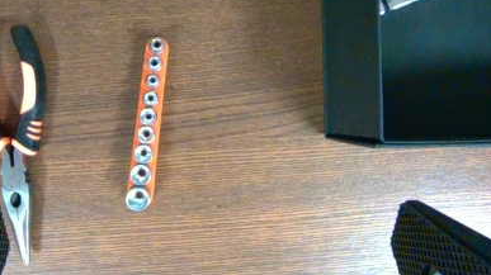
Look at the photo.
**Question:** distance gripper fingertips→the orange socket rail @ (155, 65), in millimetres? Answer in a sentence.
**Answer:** The orange socket rail @ (155, 65) is located 207 mm from the end effector's fingertips.

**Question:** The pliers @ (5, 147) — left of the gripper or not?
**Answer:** Yes.

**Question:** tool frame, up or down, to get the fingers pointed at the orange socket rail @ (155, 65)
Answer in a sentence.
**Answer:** In the tool frame, the vertical direction toward the orange socket rail @ (155, 65) is down.

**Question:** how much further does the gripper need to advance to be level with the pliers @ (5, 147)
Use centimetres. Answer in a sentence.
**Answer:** The approach-axis offset between the TCP and the pliers @ (5, 147) is 16 cm.

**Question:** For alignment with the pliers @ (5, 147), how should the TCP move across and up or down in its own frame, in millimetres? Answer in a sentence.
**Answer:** The alignment correction needed for the pliers @ (5, 147) in the gripper frame is 135 mm to the left and 95 mm down.

